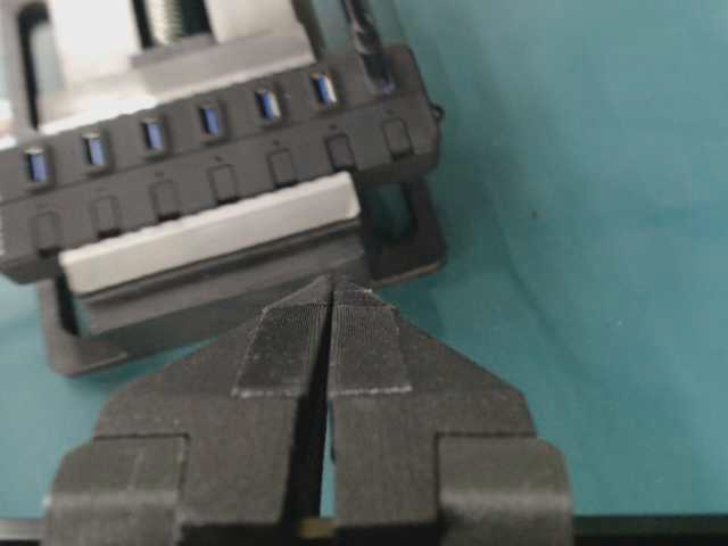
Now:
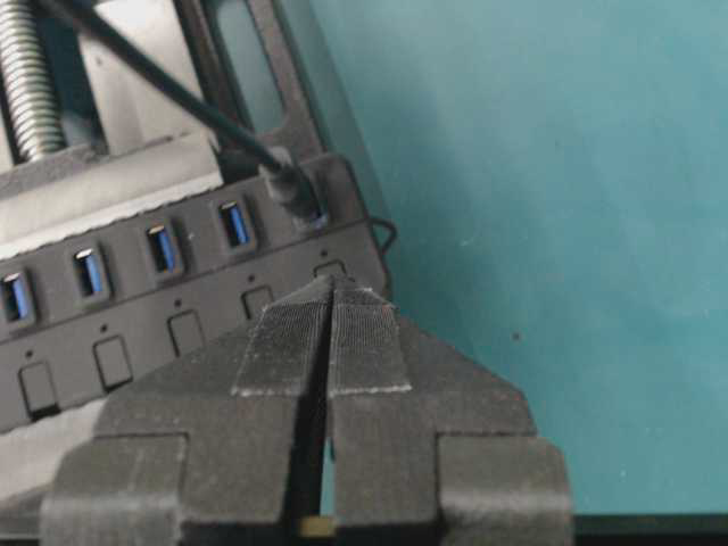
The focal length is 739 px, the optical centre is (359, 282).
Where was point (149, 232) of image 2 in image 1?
[257, 92]
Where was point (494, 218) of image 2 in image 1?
[520, 124]
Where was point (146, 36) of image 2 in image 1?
out of view
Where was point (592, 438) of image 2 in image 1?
[595, 295]
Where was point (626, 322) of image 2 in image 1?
[626, 206]
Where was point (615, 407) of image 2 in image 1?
[616, 271]
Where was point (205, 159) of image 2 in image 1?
[300, 45]
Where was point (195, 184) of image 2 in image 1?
[292, 62]
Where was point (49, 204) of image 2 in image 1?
[180, 71]
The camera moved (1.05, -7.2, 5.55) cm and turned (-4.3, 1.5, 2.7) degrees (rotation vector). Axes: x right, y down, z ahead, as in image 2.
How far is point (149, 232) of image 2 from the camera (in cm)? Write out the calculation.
Same point in image 1: (257, 92)
Lens distortion: small
Corrected for the turn = (257, 92) rotated by (4.3, -1.5, -2.7) degrees = (224, 36)
Parallax in y = 36 - 232 = -196 px
Pixels from centre = 36 - 282 = -246 px
Depth = (focal length · move down - pixels from centre · move ahead) / parallax = (739 · (-7.2) - (-246) · 5.55) / (-196) = (-5320.8 - (-1365.3)) / (-196) = -3955.5 / (-196) = 20.2 cm
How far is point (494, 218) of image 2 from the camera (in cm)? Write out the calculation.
Same point in image 1: (520, 124)
Lens distortion: small
Corrected for the turn = (520, 124) rotated by (4.3, -1.5, -2.7) degrees = (494, 59)
Parallax in y = 59 - 218 = -159 px
Pixels from centre = 59 - 282 = -223 px
Depth = (focal length · move down - pixels from centre · move ahead) / parallax = (739 · (-7.2) - (-223) · 5.55) / (-159) = (-5320.8 - (-1237.65)) / (-159) = -4083.15 / (-159) = 25.7 cm
